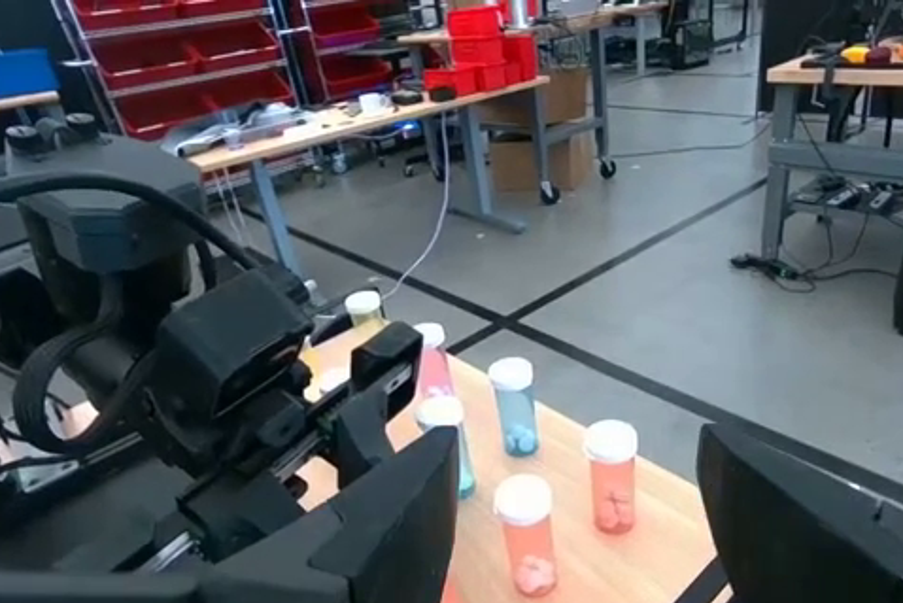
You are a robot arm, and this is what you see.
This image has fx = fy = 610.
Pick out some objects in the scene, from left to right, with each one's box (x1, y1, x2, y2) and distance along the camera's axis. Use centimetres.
1. red storage bin: [94, 38, 198, 91]; 365.8 cm
2. red storage bin: [189, 21, 280, 72]; 406.5 cm
3. red storage bin: [204, 72, 295, 110]; 420.7 cm
4. red storage bin: [308, 57, 391, 100]; 459.5 cm
5. red storage bin: [423, 64, 478, 96]; 289.9 cm
6. red storage bin: [450, 38, 504, 64]; 294.0 cm
7. cardboard box: [476, 68, 589, 129]; 358.9 cm
8. red storage bin: [476, 62, 506, 91]; 294.4 cm
9. cardboard box: [489, 132, 595, 191]; 380.8 cm
10. pink pill bottle: [493, 474, 557, 597]; 27.8 cm
11. red storage bin: [503, 34, 538, 81]; 300.8 cm
12. pink pill bottle: [584, 420, 639, 535]; 30.5 cm

